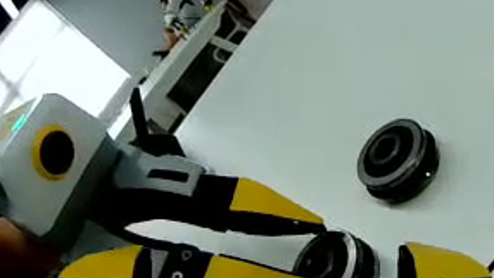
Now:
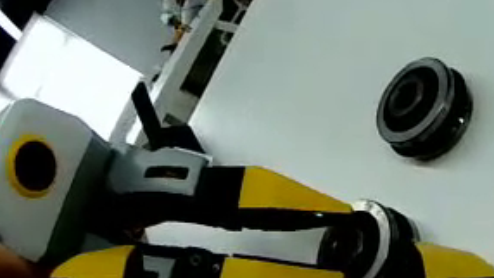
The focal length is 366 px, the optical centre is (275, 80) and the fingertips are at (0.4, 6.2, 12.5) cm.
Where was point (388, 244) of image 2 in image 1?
[354, 267]
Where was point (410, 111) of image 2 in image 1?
[386, 161]
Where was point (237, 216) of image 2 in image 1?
[225, 219]
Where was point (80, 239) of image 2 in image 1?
[81, 223]
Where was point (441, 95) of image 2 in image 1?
[413, 152]
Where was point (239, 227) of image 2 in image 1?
[224, 228]
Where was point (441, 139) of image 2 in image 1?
[408, 188]
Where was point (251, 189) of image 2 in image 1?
[241, 197]
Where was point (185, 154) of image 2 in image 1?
[185, 162]
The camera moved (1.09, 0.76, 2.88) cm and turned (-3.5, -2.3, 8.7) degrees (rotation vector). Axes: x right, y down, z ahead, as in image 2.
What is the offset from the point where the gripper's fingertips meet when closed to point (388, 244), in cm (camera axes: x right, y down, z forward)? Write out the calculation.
Same point in image 1: (354, 267)
Lens distortion: too large to triangulate
Estimated depth ~ 11.5 cm
Right of the camera ~ 4.0 cm
Down from the camera ~ 5.8 cm
Offset = (right, down, depth) - fingertips = (4.0, 5.8, 11.5) - (0.4, 6.2, 12.5) = (3.6, -0.4, -1.0) cm
If I closed now, would that point be between the fingertips? maybe
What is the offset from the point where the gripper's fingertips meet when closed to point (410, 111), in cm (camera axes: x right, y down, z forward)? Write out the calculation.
Same point in image 1: (386, 161)
Lens distortion: small
With the camera's turn undone = (386, 161) rotated by (3.5, 2.3, -8.7) degrees = (410, 120)
Disparity in y = 120 - 111 = 9 px, too small to triangulate
Estimated depth ~ 14.0 cm
Right of the camera ~ 5.4 cm
Down from the camera ~ 1.3 cm
Offset = (right, down, depth) - fingertips = (5.4, 1.3, 14.0) - (0.4, 6.2, 12.5) = (5.0, -4.9, 1.5) cm
If I closed now, would that point be between the fingertips? no
